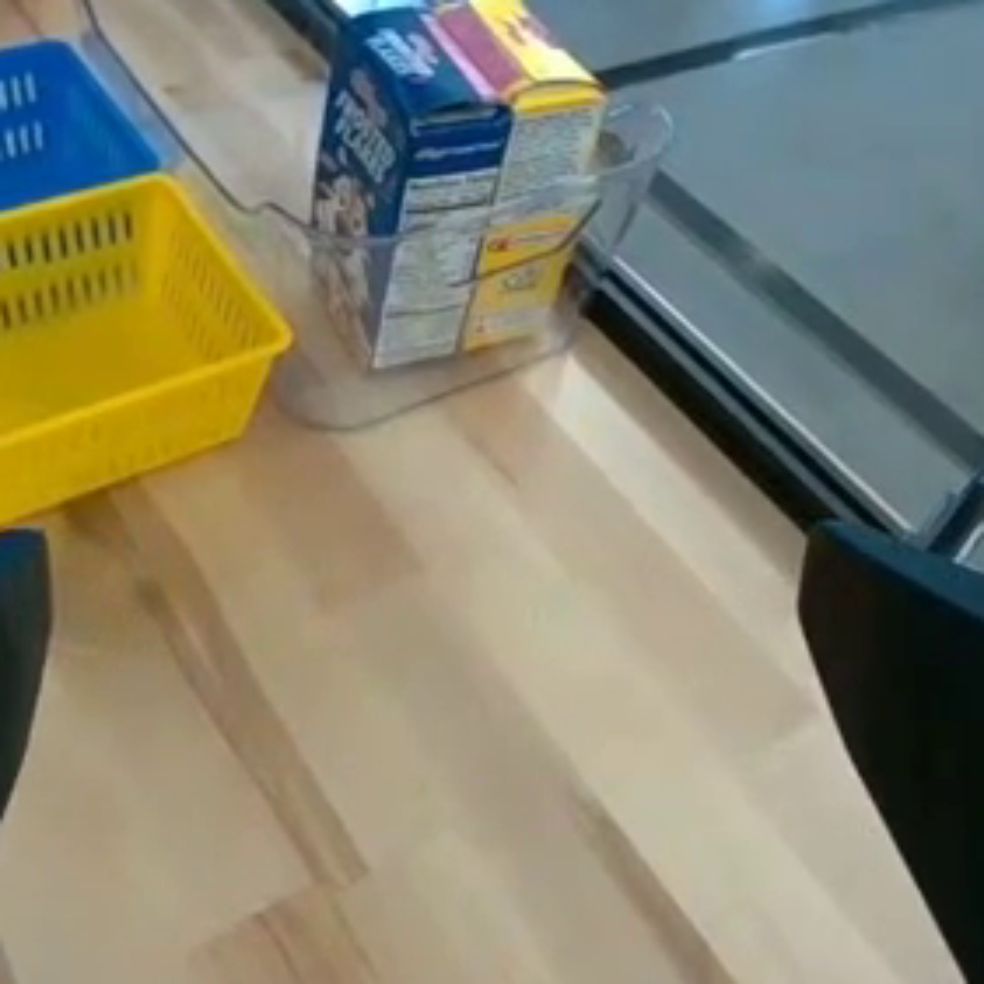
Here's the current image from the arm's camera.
one word, left or right: which side of the yellow tray near x=47, y=344 is the blue cereal box near x=418, y=124 on in the picture? right
To get to the blue cereal box near x=418, y=124, what vertical direction in the photo does the yellow tray near x=47, y=344 need to move in? up
